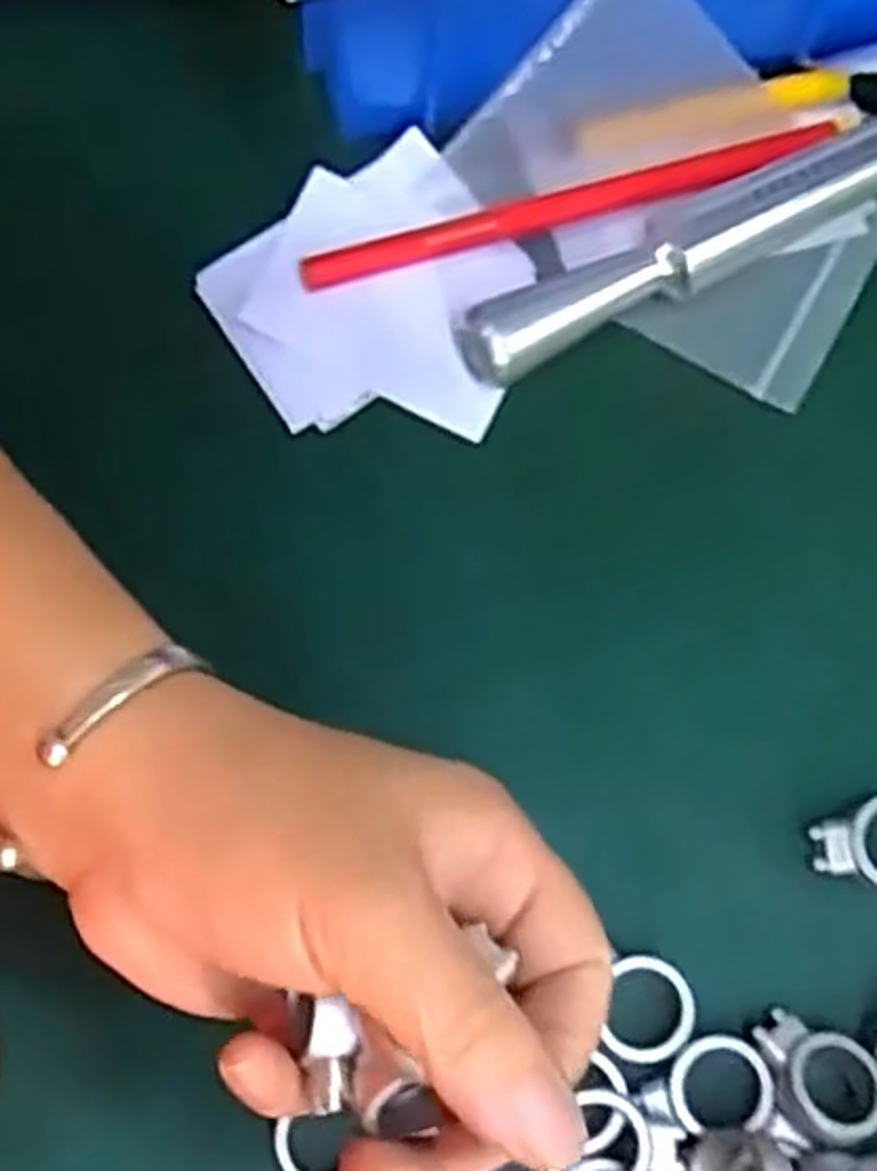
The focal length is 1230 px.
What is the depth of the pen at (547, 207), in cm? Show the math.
Edge pixels: (300, 270), (832, 136)
Real span parallel to the image plane ≈ 15.1 cm
Span in pixels = sqrt((832 - 300)^2 + (270 - 136)^2) = 549 px
Distance = focal length * real span / span in pixels = 1230 * 15.1 / 549 = 33.8 cm
